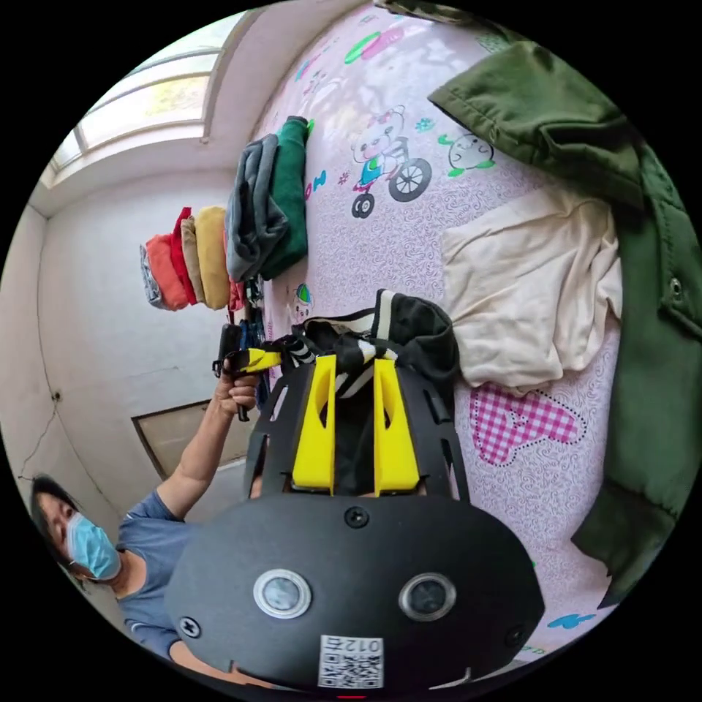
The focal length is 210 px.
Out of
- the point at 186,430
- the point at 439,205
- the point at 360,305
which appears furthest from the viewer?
the point at 186,430

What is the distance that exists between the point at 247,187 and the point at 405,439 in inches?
19.80

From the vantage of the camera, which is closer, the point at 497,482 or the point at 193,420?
the point at 497,482

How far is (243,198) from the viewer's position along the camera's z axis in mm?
308

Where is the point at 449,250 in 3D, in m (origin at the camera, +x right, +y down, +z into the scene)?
(0.093, -0.100, 0.162)

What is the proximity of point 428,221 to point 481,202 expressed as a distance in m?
0.062

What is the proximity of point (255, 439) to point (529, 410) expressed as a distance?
0.202m

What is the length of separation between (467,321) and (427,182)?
16.2 centimetres

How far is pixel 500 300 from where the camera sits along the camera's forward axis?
0.427ft

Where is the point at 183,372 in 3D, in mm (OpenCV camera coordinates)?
(-1896, 165, 1884)

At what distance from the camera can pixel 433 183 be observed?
16.2 centimetres

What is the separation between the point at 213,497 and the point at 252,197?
3.305 meters

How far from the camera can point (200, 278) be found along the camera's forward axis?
68.3 centimetres

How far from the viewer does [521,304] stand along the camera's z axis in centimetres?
11.5

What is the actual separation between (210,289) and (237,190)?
53.7cm

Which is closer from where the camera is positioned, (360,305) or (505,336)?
(505,336)

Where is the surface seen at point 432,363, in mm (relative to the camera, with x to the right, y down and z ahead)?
(69, 4, 163)

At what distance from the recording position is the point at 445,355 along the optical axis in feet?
0.527

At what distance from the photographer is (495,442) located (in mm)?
161

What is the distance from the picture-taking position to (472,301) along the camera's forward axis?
0.152m

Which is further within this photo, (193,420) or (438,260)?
(193,420)

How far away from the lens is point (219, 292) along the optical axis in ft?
2.405

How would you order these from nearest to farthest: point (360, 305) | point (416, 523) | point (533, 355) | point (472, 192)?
point (416, 523), point (533, 355), point (472, 192), point (360, 305)
